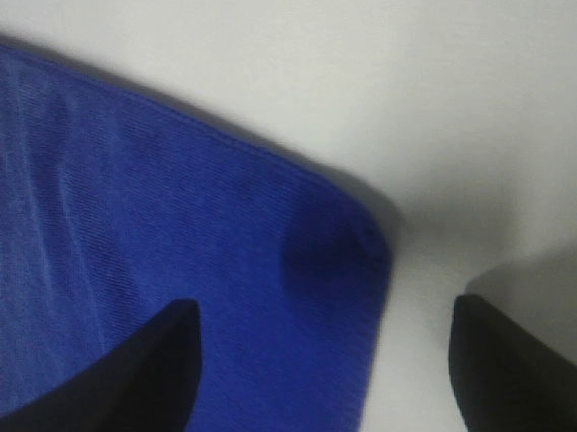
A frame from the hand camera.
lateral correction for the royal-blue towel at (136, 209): left
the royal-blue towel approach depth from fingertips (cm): 6
